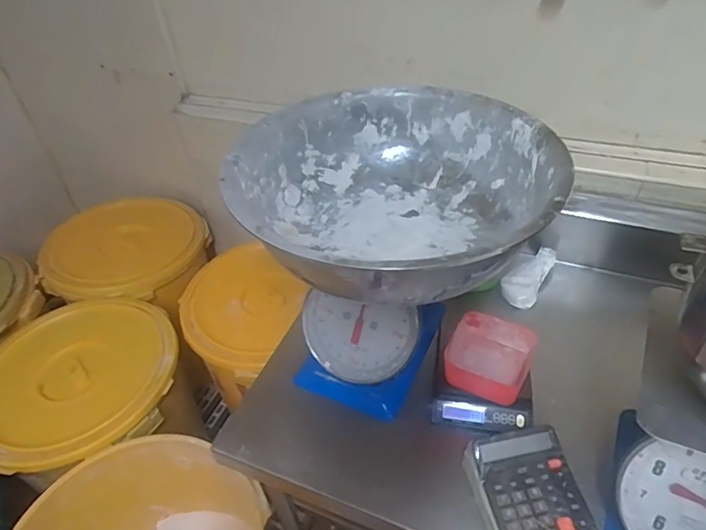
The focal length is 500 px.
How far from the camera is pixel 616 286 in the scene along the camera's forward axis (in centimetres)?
102.8

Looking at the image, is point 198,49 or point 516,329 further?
point 198,49

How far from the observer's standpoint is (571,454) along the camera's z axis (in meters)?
0.745

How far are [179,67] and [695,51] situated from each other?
1.079 m

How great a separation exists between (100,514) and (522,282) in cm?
97.2

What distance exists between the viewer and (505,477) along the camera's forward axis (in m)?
0.676

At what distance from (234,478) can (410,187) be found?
2.647 ft

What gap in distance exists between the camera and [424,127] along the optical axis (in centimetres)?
83.3

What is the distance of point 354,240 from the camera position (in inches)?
29.03

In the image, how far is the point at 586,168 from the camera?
95.9 cm

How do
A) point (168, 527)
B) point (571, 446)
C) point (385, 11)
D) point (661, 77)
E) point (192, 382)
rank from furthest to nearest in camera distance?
point (192, 382) → point (168, 527) → point (385, 11) → point (661, 77) → point (571, 446)

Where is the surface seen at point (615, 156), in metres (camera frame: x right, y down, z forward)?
(0.514, -0.212, 0.975)

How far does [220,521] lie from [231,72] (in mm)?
1127

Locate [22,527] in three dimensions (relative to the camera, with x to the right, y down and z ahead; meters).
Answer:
(-0.587, 0.466, 0.885)

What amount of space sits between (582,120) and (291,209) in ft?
2.021

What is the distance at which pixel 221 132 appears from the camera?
1339 mm

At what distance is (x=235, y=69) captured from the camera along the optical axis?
4.303ft

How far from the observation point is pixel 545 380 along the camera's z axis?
0.856 metres

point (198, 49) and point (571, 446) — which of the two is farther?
point (198, 49)

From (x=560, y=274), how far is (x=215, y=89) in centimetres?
96.8

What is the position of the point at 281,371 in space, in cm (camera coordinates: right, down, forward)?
(-12.4, 18.5, 86.5)

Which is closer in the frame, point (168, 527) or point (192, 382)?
point (168, 527)

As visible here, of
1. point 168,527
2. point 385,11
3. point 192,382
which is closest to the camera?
point 385,11
